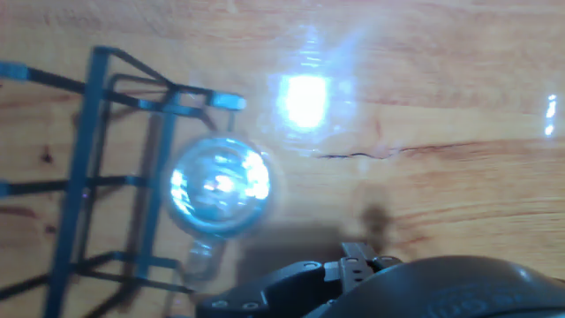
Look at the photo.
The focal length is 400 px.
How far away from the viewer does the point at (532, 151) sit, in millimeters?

408 millimeters

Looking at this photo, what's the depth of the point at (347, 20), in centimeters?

40.4 centimeters

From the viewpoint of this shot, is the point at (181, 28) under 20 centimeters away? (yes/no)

no

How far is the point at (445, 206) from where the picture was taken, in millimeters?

408 millimeters

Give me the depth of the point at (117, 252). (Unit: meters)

0.404 meters

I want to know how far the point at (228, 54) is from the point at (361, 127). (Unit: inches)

6.1 inches

